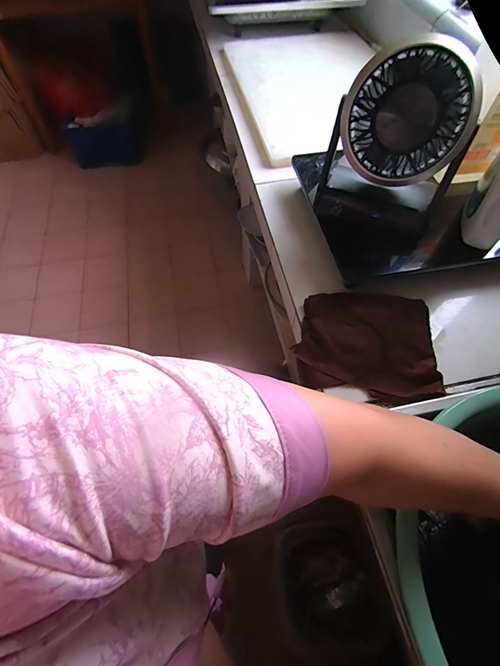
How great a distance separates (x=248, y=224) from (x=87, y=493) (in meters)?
0.963

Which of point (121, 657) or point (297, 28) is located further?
point (297, 28)

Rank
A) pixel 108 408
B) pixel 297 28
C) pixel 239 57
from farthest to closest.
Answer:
pixel 297 28 > pixel 239 57 > pixel 108 408

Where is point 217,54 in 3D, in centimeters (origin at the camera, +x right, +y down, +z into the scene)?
(-9.2, -78.2, 91.4)

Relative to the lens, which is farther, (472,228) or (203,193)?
(203,193)

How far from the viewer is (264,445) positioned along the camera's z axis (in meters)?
0.182

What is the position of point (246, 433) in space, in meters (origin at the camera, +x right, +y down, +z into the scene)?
(-0.002, 0.055, 0.178)

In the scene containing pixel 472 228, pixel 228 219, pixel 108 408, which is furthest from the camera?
pixel 228 219

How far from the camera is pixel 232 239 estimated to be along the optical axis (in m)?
1.534

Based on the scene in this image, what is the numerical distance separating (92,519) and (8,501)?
2.9cm

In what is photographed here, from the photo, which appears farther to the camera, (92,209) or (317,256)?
(92,209)

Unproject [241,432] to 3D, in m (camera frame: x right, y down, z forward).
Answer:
(-0.004, 0.054, 0.177)

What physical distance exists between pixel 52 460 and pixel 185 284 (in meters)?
1.502

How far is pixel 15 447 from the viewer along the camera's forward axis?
0.110 metres

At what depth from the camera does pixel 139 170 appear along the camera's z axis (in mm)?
1829

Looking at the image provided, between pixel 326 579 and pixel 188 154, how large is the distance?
1940mm

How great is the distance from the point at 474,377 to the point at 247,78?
83.8cm

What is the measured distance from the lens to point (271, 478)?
182 mm

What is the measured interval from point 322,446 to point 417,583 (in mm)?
215

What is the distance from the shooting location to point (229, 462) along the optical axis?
0.165 m

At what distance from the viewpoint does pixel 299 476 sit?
7.59 inches

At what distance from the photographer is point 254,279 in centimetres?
142.9

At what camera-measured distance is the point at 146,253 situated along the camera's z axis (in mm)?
1584
